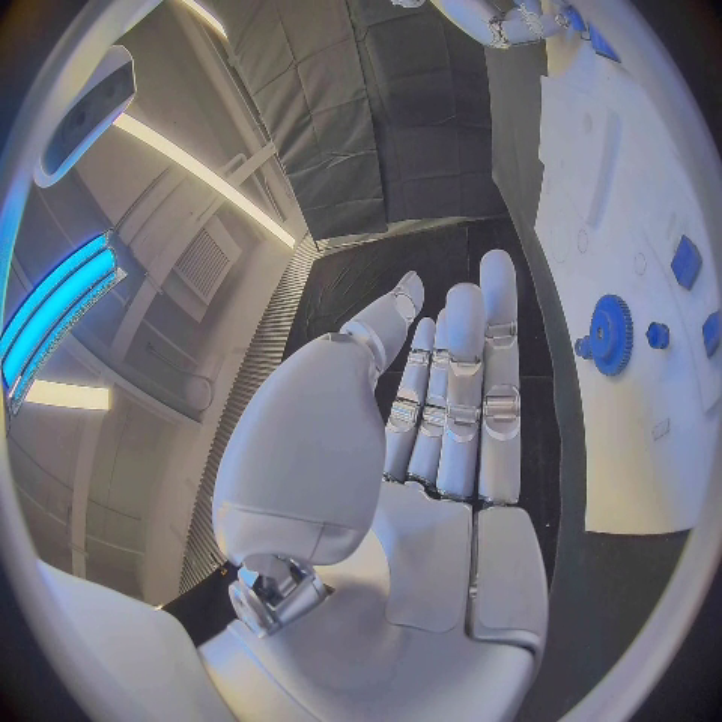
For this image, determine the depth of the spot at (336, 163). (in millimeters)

approx. 1080 mm

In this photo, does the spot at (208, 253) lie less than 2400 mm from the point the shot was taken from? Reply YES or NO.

YES

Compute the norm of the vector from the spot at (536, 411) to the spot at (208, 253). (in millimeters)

approx. 2257 mm

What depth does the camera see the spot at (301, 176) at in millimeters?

approx. 1180 mm

